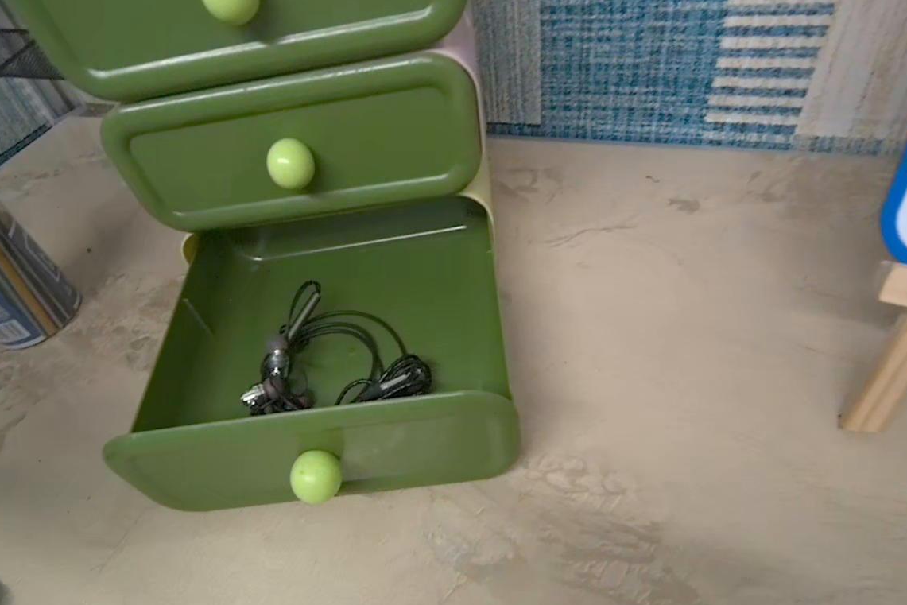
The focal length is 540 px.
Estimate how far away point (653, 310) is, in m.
0.341
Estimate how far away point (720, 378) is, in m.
0.304
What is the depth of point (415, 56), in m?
0.257
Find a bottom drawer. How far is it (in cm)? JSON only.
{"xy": [400, 262], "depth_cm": 40.1}
